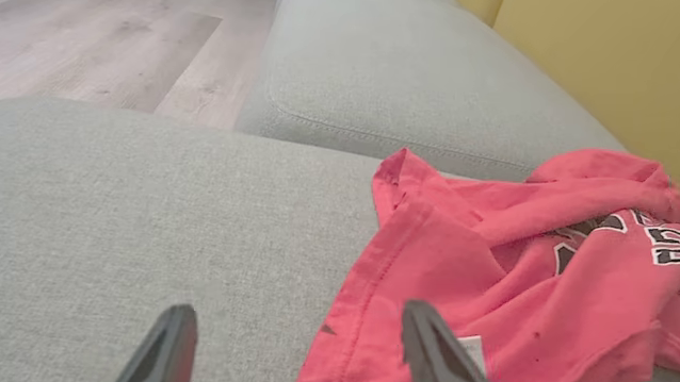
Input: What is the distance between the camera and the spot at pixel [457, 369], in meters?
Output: 0.083
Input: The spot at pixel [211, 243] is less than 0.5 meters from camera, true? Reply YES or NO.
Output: YES.
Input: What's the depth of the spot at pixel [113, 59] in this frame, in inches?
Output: 63.9
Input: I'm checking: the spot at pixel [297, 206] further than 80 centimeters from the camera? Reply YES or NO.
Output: NO.
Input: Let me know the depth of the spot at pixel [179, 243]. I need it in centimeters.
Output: 28.3
